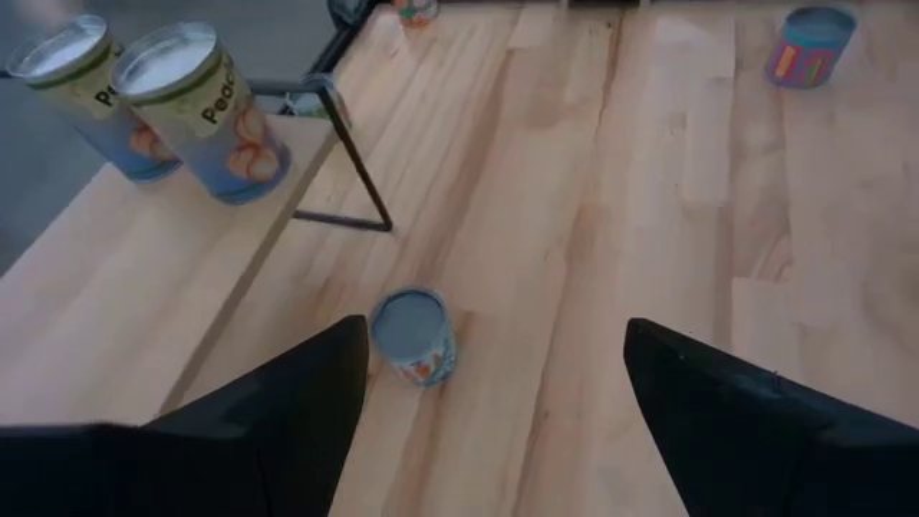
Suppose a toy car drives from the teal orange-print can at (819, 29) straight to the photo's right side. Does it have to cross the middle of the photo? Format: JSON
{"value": "no"}
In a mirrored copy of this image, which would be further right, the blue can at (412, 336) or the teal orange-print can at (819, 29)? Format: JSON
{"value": "the blue can"}
